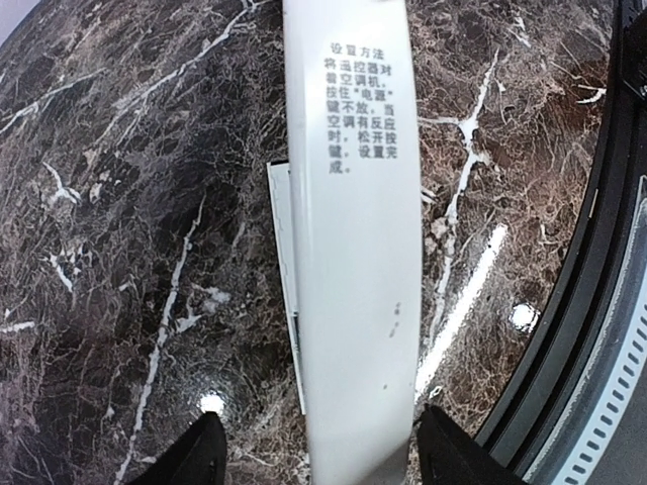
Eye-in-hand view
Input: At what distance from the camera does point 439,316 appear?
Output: 0.207 meters.
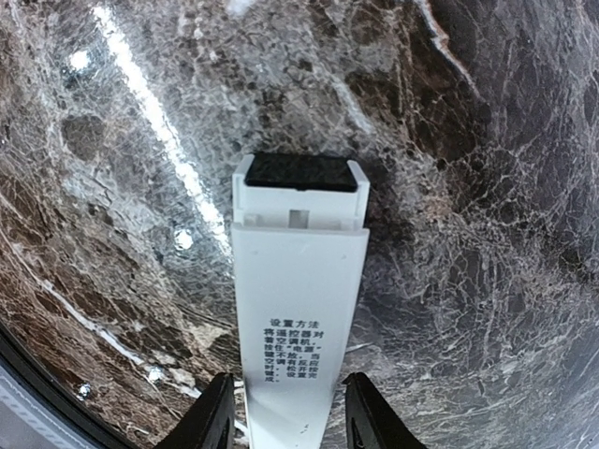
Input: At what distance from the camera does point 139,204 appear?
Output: 0.094 meters.
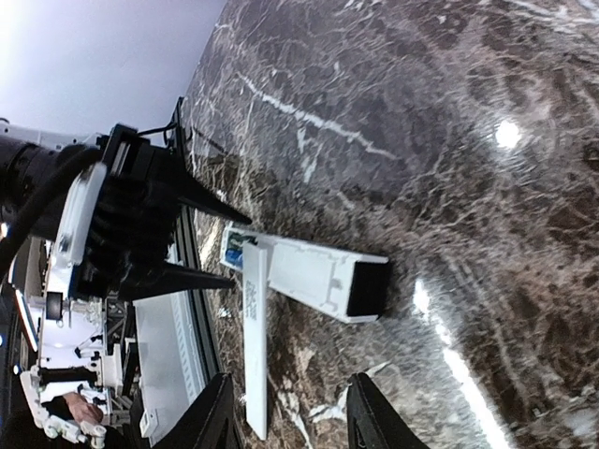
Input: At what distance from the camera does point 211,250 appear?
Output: 0.333 meters.
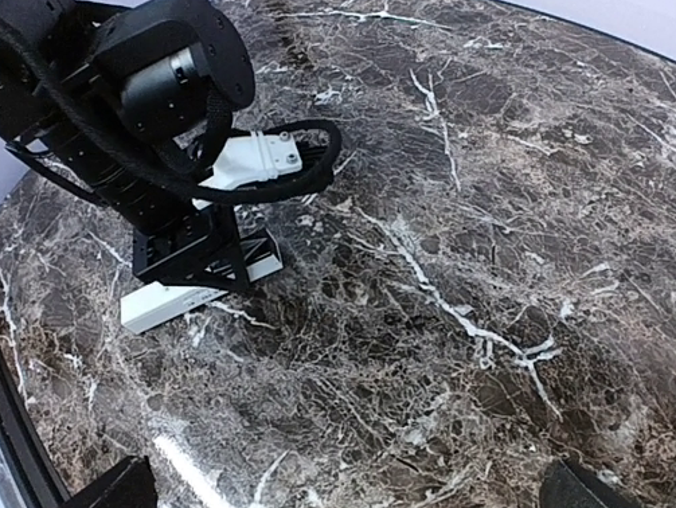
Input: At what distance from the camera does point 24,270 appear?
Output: 0.487 meters.
